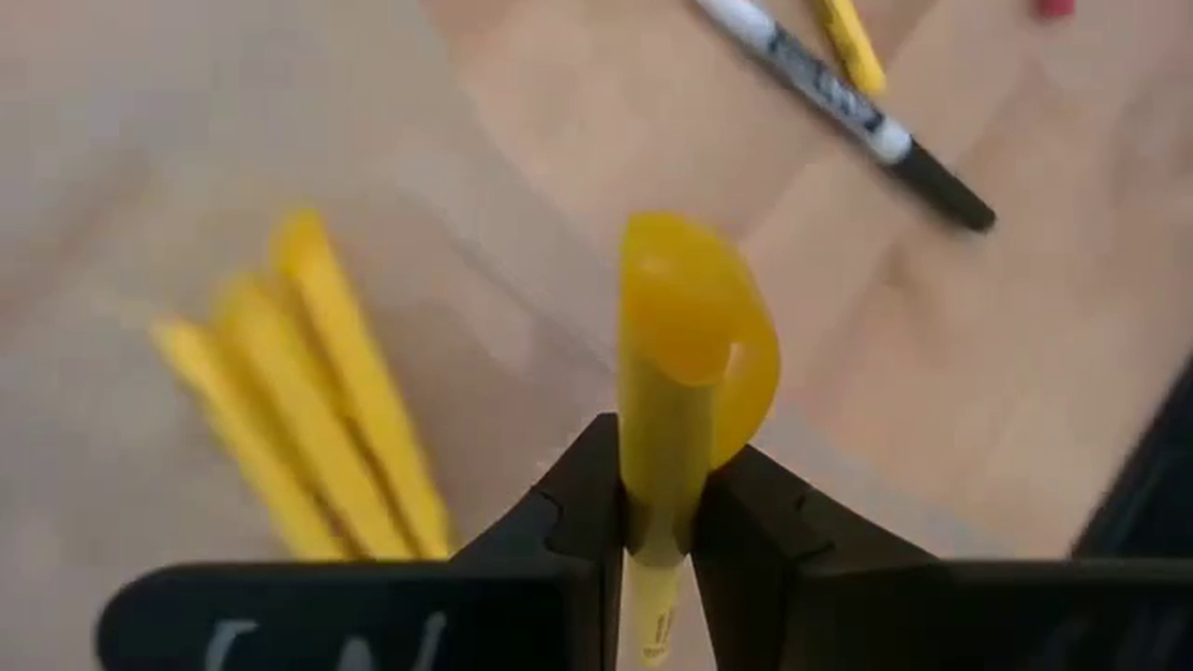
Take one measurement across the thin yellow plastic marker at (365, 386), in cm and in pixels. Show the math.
Physical span ~ 1.2 cm
Edges: (344, 396), (388, 377)
Span in the image = sqrt((388 - 344)**2 + (396 - 377)**2) = 48 px
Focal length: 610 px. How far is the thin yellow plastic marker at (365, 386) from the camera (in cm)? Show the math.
Distance = focal length * physical span / span in the image = 610 * 1.2 / 48 = 15.2 cm
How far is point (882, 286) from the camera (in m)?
0.221
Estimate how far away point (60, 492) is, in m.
0.145
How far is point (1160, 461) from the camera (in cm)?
27.2
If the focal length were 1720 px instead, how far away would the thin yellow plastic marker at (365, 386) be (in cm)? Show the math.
Distance = focal length * physical span / span in the image = 1720 * 1.2 / 48 = 43.0 cm
